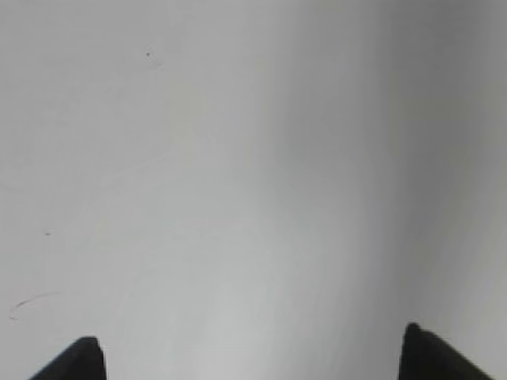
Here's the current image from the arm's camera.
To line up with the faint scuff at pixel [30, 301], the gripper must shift left.
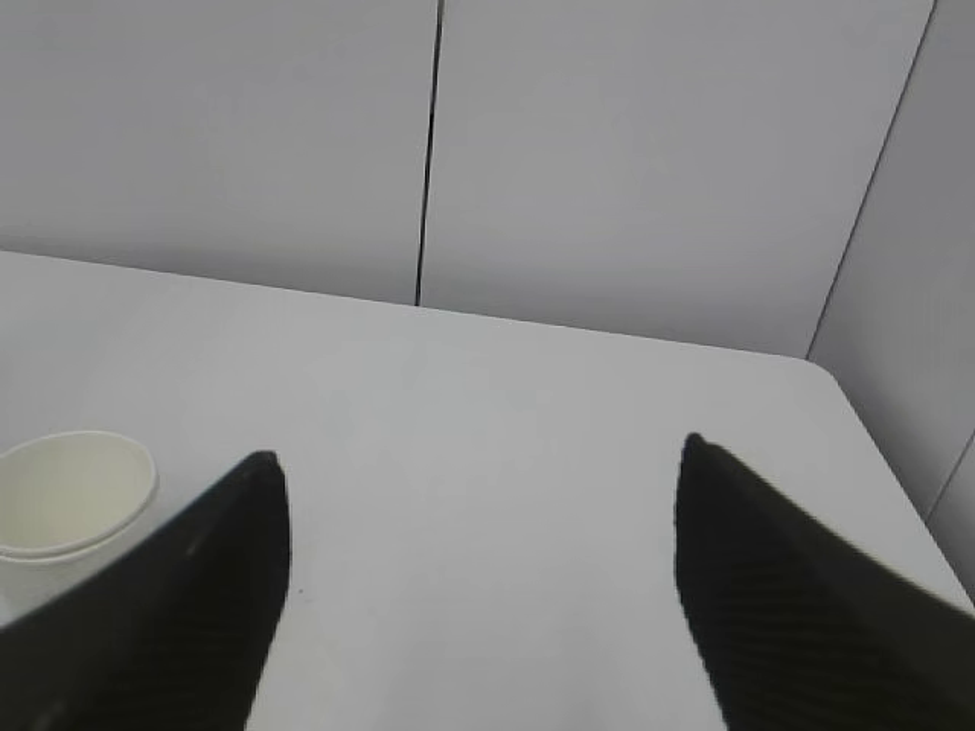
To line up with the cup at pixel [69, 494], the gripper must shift left.
